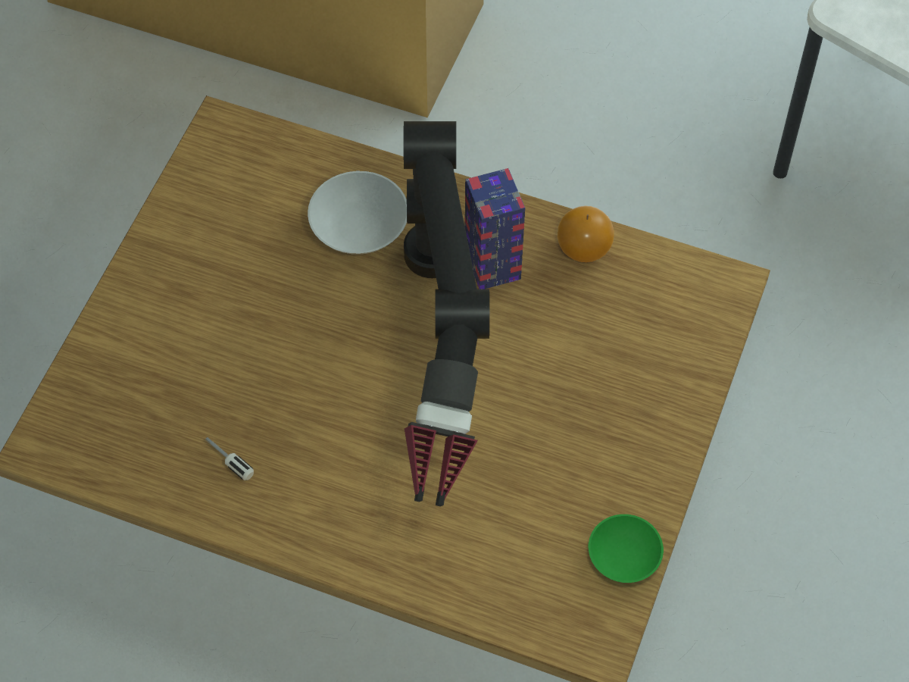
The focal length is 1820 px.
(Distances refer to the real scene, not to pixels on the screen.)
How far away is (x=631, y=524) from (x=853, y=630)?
775 millimetres

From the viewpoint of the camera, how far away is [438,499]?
2300 mm

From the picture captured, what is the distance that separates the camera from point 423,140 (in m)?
2.40

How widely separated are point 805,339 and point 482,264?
96.6 centimetres

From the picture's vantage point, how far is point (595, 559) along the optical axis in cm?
245.7

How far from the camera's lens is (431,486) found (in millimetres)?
2530

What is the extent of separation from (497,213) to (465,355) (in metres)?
0.30

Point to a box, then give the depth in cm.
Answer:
[495,228], 257.1 cm

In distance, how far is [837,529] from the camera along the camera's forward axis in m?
3.18

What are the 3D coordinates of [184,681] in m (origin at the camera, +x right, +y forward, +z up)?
(-0.449, 3.033, -0.566)

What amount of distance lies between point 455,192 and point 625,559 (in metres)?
0.55

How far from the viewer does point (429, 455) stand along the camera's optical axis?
2300mm

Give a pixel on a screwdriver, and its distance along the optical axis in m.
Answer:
[235, 463], 2.525 m

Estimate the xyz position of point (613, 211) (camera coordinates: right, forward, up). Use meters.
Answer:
(0.309, 3.532, 0.252)

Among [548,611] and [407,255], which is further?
[407,255]

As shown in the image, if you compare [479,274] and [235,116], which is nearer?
[479,274]

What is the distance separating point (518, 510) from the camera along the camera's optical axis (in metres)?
2.51

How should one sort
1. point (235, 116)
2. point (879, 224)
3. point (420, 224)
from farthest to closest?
point (879, 224), point (235, 116), point (420, 224)

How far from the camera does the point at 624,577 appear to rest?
2449 mm
